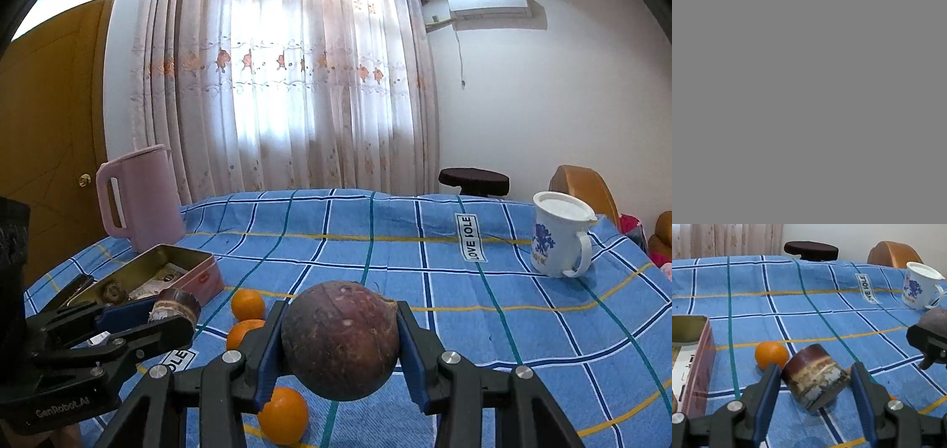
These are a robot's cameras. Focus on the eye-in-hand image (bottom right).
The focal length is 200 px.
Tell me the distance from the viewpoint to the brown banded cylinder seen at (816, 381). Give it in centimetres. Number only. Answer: 10.7
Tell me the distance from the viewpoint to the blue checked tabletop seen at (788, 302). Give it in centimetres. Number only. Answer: 37.4
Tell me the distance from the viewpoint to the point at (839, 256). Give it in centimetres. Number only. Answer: 240.6
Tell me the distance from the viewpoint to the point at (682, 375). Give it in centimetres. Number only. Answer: 19.2
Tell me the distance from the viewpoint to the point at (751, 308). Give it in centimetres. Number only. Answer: 34.1
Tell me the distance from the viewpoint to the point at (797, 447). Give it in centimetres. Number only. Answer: 15.2
